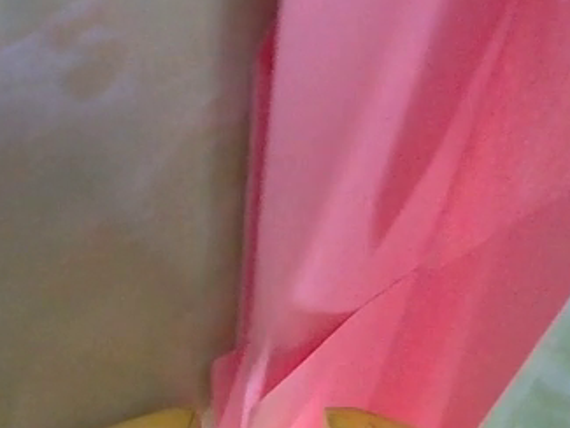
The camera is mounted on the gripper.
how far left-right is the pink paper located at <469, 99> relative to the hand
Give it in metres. That's 0.037 metres right.
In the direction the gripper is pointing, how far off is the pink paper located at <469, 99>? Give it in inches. About 1.9 inches along the axis.
